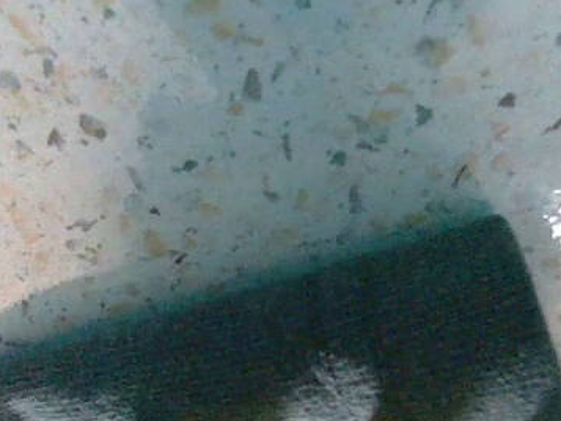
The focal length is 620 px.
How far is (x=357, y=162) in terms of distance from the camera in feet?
0.230

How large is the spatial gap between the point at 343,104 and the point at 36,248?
0.138ft

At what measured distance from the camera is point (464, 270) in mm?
73

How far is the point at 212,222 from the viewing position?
74 millimetres

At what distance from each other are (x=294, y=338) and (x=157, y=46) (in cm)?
3.8

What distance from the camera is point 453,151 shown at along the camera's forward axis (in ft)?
0.227

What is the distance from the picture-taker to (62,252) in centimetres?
7.7

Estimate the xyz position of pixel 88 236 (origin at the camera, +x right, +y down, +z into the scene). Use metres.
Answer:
(-0.024, 0.003, 0.076)

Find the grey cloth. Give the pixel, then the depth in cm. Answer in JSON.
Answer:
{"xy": [368, 329], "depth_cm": 7.5}

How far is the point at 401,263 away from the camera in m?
0.074

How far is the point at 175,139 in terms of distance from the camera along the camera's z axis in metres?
0.070

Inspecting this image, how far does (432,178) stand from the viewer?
0.071 m

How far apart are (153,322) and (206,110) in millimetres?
30

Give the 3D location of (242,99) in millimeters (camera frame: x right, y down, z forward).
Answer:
(-4, -12, 68)

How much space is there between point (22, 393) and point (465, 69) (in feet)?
0.232
